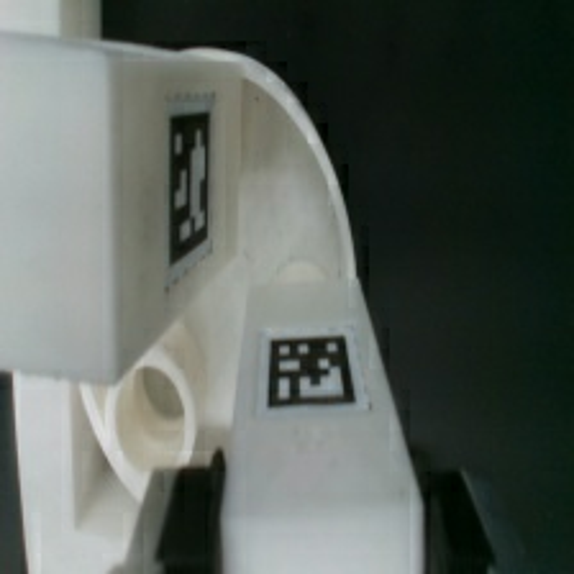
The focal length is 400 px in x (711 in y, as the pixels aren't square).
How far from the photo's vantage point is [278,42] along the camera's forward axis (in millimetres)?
154

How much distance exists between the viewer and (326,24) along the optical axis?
15.3 centimetres

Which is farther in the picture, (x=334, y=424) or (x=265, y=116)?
(x=265, y=116)

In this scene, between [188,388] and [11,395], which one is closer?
[188,388]

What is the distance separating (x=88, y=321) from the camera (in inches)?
3.01

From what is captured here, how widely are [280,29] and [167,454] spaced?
0.338 ft

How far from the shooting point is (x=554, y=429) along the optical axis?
18.4cm

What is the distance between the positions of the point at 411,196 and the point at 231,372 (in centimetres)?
8.4

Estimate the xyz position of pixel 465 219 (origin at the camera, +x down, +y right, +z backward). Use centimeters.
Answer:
(-1.5, 7.1, -16.7)

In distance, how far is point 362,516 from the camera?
0.067 metres

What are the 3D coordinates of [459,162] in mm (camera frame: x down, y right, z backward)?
(-27, 68, -163)

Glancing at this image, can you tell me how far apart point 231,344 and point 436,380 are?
0.296 ft

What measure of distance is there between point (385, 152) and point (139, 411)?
11.4 cm

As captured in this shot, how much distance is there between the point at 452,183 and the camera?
16.4 cm

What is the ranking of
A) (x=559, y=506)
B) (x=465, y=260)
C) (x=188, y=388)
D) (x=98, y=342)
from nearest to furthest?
(x=98, y=342) < (x=188, y=388) < (x=465, y=260) < (x=559, y=506)

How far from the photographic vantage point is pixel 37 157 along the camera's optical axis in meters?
0.072

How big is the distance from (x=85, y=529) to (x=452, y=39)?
0.175 m

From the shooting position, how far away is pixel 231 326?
0.165 metres

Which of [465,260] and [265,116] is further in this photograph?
[465,260]

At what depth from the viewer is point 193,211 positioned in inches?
4.15

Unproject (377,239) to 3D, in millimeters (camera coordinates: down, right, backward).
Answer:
(-10, 36, -168)

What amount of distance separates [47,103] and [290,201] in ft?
0.310

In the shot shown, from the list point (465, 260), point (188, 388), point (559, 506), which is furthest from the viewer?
point (559, 506)
